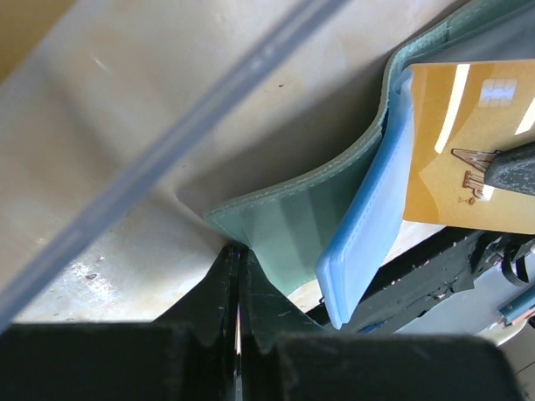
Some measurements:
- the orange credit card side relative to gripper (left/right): Right.
